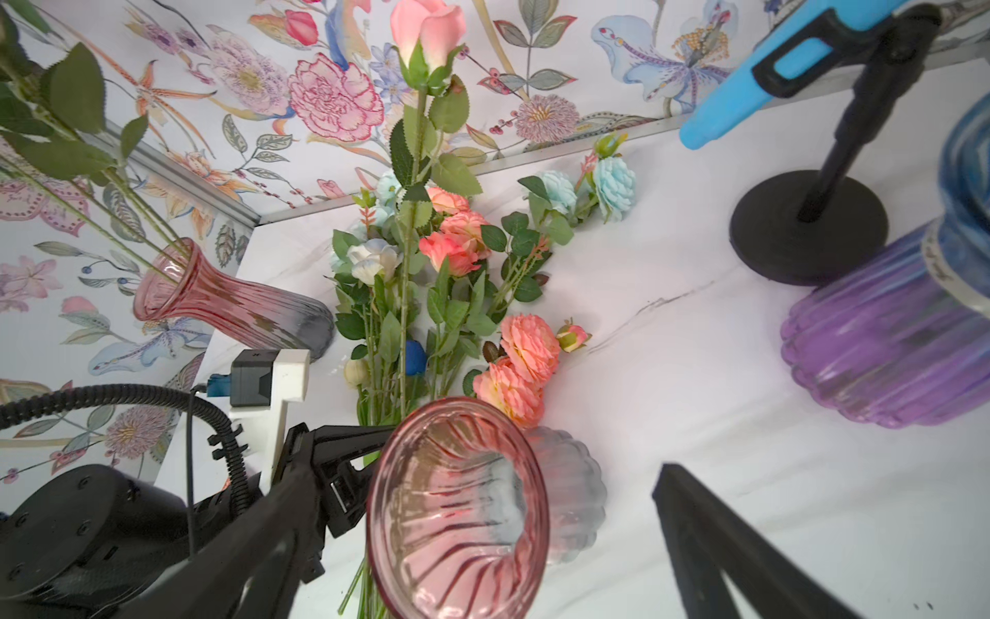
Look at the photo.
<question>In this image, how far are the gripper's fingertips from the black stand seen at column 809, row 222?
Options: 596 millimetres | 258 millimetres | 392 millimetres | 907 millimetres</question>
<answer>392 millimetres</answer>
